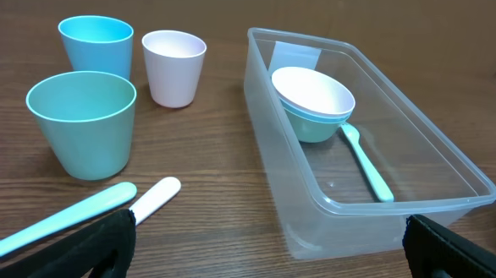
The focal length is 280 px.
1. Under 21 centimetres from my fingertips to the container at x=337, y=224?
Yes
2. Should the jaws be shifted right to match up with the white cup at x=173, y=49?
No
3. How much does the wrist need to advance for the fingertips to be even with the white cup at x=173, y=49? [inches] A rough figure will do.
The white cup at x=173, y=49 is 12 inches ahead.
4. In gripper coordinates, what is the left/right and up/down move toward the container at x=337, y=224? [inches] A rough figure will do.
Move the gripper 2 inches to the right and 3 inches down.
